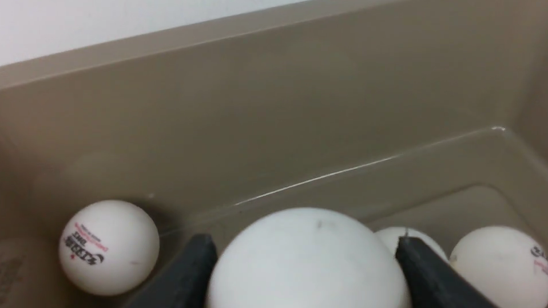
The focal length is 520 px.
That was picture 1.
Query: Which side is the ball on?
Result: left
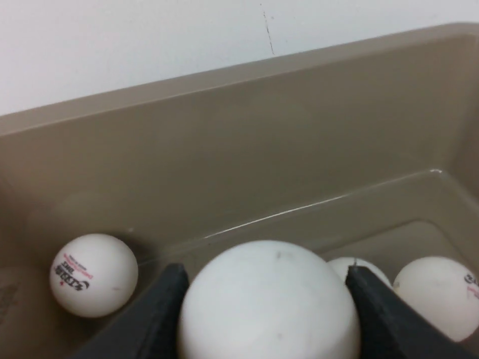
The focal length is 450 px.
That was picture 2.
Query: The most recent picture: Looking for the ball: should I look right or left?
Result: left
